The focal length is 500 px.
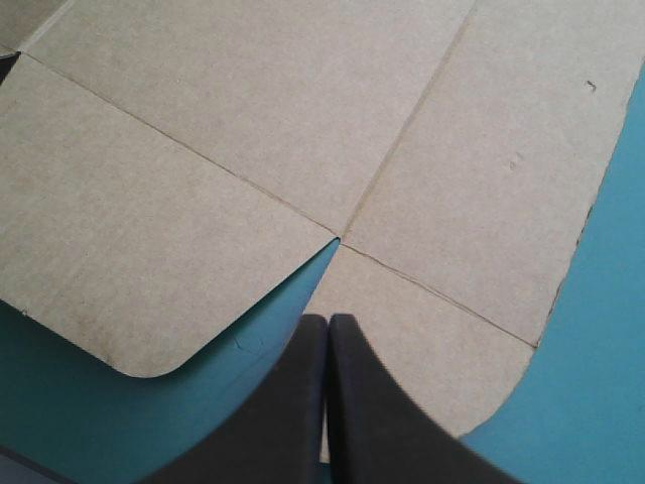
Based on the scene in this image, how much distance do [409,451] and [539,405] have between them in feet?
0.550

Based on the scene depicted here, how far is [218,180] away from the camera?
0.234 m

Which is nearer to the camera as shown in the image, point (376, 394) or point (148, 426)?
point (376, 394)

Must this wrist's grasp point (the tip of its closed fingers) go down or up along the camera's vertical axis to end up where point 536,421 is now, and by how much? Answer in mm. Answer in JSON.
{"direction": "down", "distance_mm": 51}

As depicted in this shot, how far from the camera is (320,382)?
90mm

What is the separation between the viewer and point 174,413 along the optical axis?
19.8 centimetres

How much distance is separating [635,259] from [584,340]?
0.048 metres

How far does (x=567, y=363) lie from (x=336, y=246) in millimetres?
111

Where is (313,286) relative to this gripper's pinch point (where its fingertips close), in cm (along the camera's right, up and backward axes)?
(-0.5, 0.2, -9.7)

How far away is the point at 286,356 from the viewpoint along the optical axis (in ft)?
0.314

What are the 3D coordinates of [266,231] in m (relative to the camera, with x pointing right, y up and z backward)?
(-0.025, -0.006, -0.225)

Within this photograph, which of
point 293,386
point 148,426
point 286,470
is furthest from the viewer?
point 148,426

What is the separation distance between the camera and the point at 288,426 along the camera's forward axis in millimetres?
73

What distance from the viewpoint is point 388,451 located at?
6.6 cm

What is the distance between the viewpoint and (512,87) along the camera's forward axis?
258 millimetres

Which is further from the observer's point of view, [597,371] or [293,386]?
[597,371]

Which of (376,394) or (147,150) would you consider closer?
(376,394)

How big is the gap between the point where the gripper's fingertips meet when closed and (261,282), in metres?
0.099

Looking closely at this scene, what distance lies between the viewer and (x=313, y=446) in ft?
0.225

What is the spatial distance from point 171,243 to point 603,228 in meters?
0.201

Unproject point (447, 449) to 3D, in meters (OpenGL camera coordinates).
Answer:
(0.017, -0.031, -0.068)

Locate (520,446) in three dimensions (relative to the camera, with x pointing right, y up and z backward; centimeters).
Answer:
(8.0, -9.2, -20.2)

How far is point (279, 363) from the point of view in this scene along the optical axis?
3.67 inches

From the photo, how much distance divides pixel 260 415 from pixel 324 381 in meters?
0.023

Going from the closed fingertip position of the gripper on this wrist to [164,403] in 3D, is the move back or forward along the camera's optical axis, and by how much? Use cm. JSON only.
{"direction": "forward", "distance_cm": 7.8}

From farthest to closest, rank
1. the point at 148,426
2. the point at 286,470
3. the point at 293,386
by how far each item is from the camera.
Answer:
the point at 148,426, the point at 293,386, the point at 286,470
